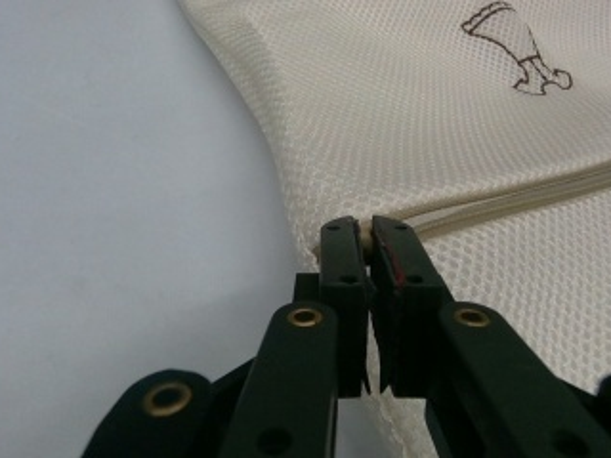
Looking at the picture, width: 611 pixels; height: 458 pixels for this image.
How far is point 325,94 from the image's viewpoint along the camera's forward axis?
20.9 centimetres

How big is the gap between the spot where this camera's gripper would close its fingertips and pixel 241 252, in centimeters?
7.3

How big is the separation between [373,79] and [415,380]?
181 mm

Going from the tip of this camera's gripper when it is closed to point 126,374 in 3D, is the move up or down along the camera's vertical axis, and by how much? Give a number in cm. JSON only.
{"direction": "down", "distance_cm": 4.3}

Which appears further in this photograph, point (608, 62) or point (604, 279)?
point (608, 62)

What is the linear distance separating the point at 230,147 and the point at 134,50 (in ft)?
0.308

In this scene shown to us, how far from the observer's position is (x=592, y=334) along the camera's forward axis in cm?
15.5

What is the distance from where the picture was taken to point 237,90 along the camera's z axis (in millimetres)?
227

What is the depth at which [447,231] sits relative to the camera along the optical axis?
167mm

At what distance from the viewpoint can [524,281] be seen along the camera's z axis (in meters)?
0.162

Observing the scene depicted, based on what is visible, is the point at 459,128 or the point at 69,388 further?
the point at 459,128

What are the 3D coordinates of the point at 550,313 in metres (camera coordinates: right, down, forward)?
(0.096, 0.033, 0.158)

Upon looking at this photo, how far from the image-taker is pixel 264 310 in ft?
0.525

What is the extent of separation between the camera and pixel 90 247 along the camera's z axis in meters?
0.171

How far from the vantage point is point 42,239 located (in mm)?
172

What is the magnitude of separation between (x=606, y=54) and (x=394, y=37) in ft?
0.478

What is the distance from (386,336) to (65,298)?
5.12 inches

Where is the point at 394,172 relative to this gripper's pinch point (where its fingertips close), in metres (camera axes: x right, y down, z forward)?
(0.024, -0.032, 0.065)

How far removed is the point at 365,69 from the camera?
0.225m

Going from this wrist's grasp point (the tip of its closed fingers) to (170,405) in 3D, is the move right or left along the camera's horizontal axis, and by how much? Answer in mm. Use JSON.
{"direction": "left", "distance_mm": 33}

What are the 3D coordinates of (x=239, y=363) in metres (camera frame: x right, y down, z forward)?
(-0.023, 0.048, 0.149)

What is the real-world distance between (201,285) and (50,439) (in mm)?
68

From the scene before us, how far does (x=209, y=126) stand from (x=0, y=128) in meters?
0.097

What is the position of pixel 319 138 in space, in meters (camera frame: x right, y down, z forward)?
(0.007, -0.041, 0.188)
